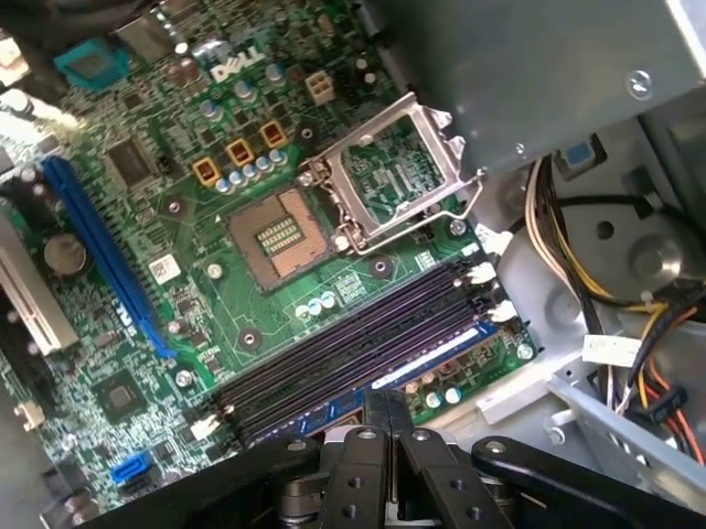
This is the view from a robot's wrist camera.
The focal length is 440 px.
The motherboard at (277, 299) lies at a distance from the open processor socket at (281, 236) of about 3.1 centimeters.
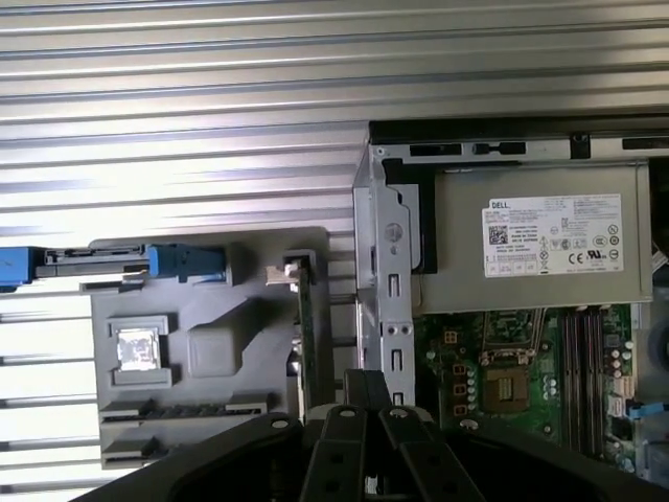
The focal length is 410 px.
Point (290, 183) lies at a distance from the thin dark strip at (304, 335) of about 14.7 centimeters.
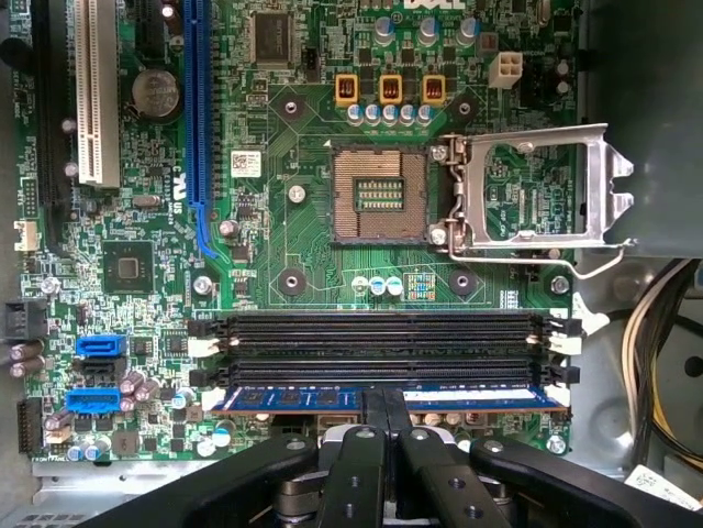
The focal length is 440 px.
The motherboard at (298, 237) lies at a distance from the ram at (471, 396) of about 9.9 centimeters.
